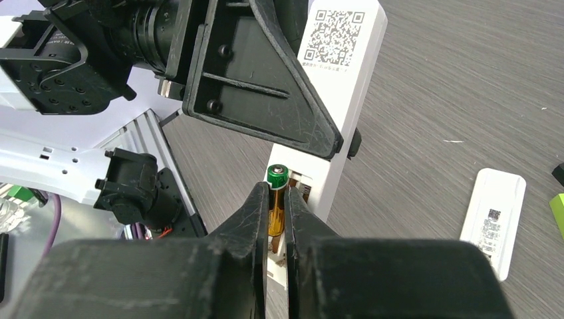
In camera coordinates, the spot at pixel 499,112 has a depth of 40.6 cm.
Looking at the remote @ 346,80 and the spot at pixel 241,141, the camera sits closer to the remote @ 346,80.
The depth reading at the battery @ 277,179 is 13.4 cm.
